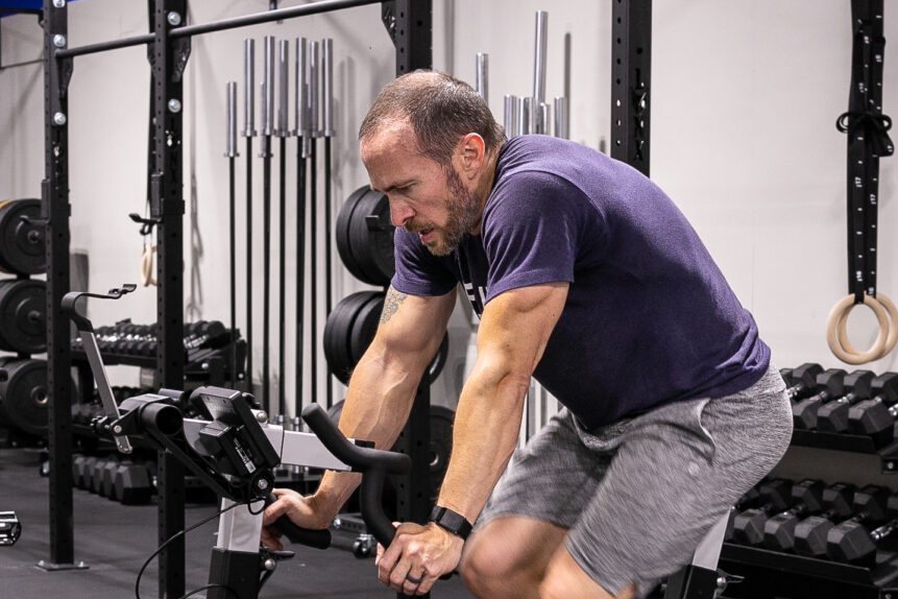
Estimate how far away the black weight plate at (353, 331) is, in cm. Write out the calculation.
Endpoints: (373, 290), (338, 381)
Physical size ≈ 40.3 cm
Size in the image = √((373 - 338)² + (381 - 290)²) = 97 px
Focal length ≈ 1790 px
Depth = focal length · physical size / size in the image = 1790 · 40.3 / 97 = 743.7 cm
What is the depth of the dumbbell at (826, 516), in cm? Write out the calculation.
Endpoints: (770, 515), (894, 529)
Physical size ≈ 38.1 cm
Size in the image = √((894 - 770)² + (529 - 515)²) = 125 px
Depth = focal length · physical size / size in the image = 1790 · 38.1 / 125 = 545.6 cm
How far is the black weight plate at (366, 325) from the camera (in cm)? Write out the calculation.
Endpoints: (343, 300), (353, 368)
Physical size ≈ 28.6 cm
Size in the image = √((353 - 343)² + (368 - 300)²) = 69 px
Depth = focal length · physical size / size in the image = 1790 · 28.6 / 69 = 741.9 cm
